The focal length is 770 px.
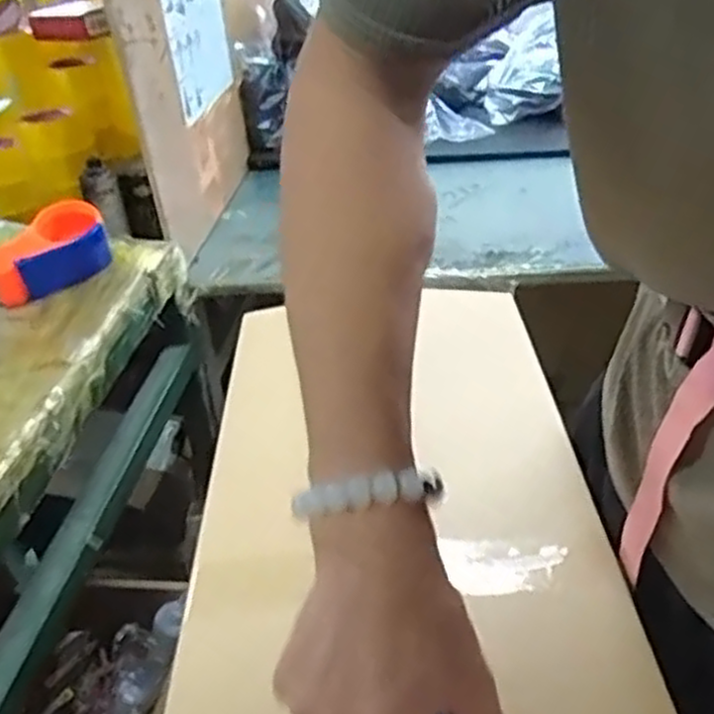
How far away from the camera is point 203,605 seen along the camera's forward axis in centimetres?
52.8

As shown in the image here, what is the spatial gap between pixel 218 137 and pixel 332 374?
1.081 meters

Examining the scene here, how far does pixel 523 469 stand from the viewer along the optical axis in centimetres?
78.6

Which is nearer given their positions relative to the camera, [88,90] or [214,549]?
[214,549]

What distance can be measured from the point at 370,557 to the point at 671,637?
287 millimetres

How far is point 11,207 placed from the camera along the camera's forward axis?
1138 mm

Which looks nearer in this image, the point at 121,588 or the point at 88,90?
the point at 88,90

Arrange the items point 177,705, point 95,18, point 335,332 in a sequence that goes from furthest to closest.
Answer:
point 95,18 → point 177,705 → point 335,332

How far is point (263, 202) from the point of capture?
53.77 inches

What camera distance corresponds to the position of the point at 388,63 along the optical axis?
1.194 feet

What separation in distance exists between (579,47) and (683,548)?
29.6 centimetres

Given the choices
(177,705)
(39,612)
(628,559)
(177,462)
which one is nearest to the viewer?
(177,705)

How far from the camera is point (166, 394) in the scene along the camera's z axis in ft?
3.423

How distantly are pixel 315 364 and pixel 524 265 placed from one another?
0.787 m

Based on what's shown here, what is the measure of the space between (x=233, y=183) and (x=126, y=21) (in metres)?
0.445

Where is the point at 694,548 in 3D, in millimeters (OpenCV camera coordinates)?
(197, 111, 442)

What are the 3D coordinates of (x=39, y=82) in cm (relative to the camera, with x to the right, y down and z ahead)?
(-52.5, -45.3, 128.8)

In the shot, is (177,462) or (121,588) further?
(177,462)

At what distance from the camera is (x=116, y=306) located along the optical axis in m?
0.915

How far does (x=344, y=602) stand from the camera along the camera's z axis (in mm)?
330

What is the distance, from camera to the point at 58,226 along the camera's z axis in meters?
0.971

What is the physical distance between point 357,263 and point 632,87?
0.474ft

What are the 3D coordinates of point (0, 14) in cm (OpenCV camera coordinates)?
(-55.3, -53.1, 121.3)
